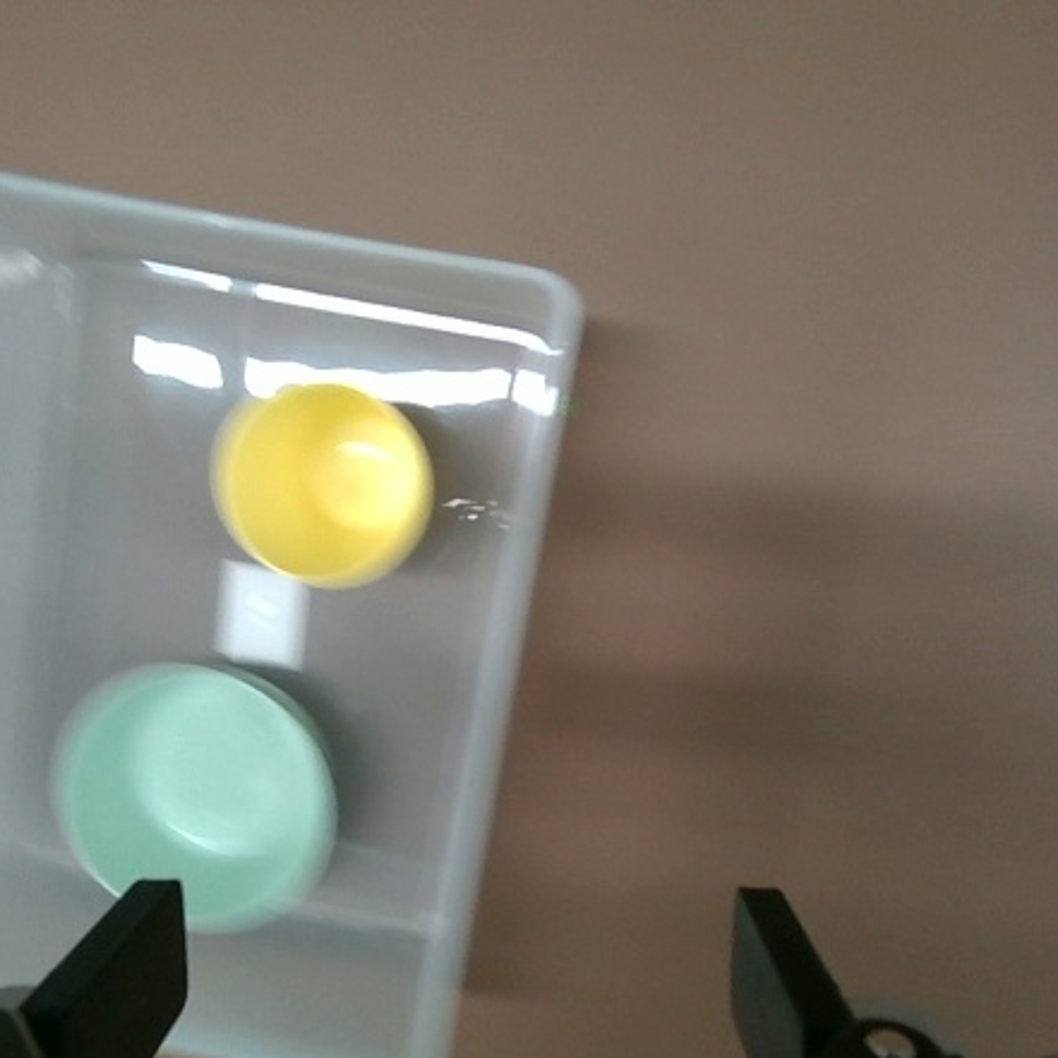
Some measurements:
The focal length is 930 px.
Based on the image, is the pale mint-green bowl seen at 190,768 more than 5 centimetres across?
=> yes
The yellow cup doesn't move. Which direction in the frame, up or down, does the pale mint-green bowl seen at 190,768 have to travel to reach it?
=> up
Keeping the camera still, which direction would the pale mint-green bowl seen at 190,768 have to move to be centred left-to-right in the image? Answer left or right.
=> right
Which lateral direction should the yellow cup be displaced in so that it is horizontally centred in the frame, the camera remaining stationary?
=> right
